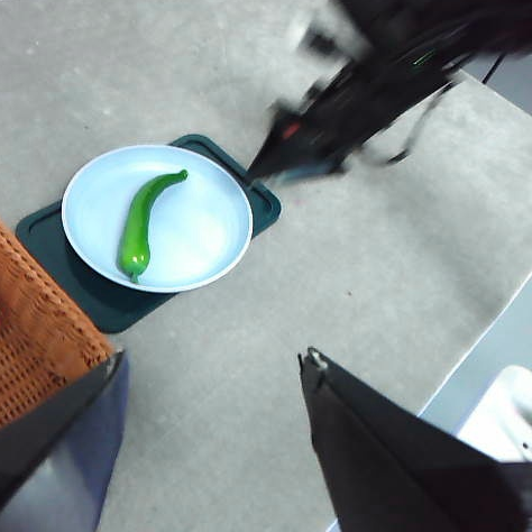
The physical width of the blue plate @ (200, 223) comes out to twenty centimetres.
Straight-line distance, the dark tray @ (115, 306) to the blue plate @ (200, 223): fourteen centimetres.
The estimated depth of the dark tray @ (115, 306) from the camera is forty-nine centimetres.
